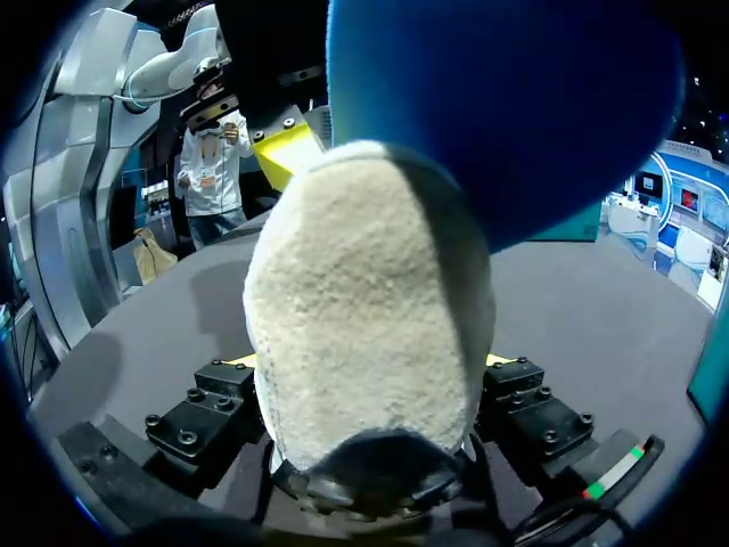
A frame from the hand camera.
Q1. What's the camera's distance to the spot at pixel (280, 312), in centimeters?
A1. 5.5

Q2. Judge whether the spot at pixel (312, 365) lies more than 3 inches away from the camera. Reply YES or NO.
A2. NO

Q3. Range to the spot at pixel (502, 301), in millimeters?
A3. 215

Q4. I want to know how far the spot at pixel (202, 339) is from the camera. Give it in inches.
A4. 6.5

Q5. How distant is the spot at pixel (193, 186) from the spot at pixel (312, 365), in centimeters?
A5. 168.6

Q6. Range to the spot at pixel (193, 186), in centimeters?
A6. 119.7

